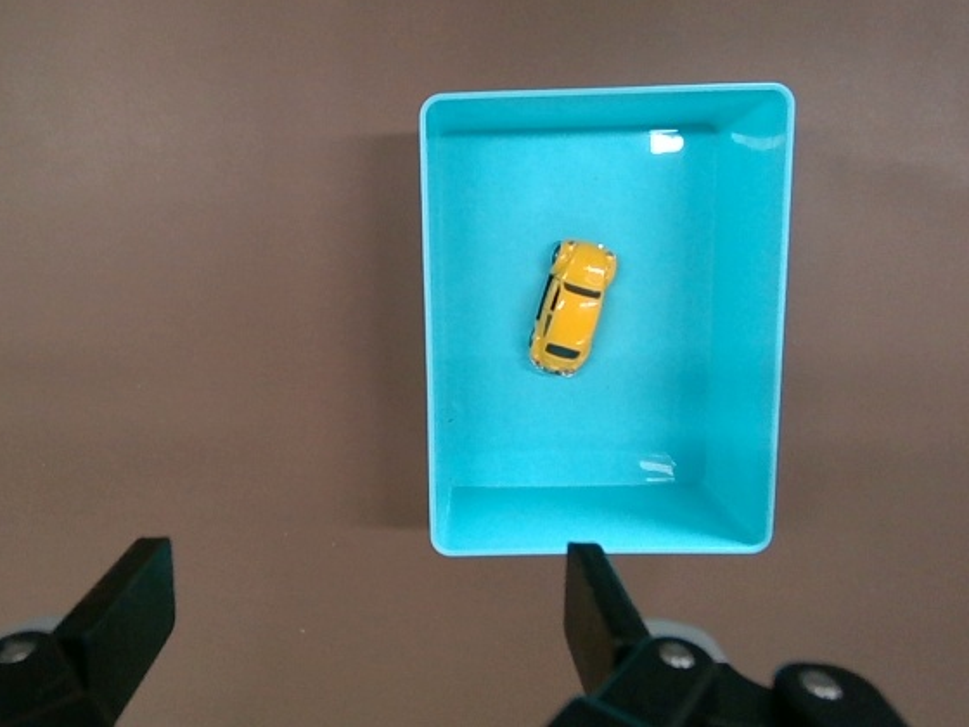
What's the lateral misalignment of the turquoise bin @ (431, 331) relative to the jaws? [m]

Right 0.022 metres.

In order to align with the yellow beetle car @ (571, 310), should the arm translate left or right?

Right.

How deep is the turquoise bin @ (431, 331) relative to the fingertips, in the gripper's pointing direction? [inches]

11.5 inches.

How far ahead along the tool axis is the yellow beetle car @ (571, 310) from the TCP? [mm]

353 millimetres.

